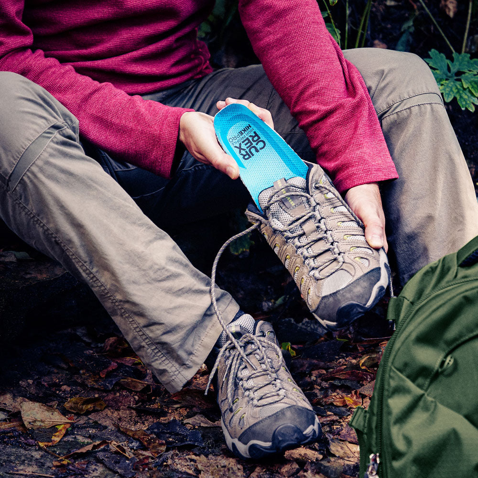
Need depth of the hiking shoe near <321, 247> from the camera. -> approximately 79.7 centimetres
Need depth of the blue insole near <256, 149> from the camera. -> approximately 90.0 centimetres
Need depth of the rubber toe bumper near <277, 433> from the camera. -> approximately 74.1 centimetres
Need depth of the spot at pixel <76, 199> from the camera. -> approximately 78.4 centimetres
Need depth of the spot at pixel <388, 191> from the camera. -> approximately 85.9 centimetres
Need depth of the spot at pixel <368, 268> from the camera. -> approximately 76.0 centimetres
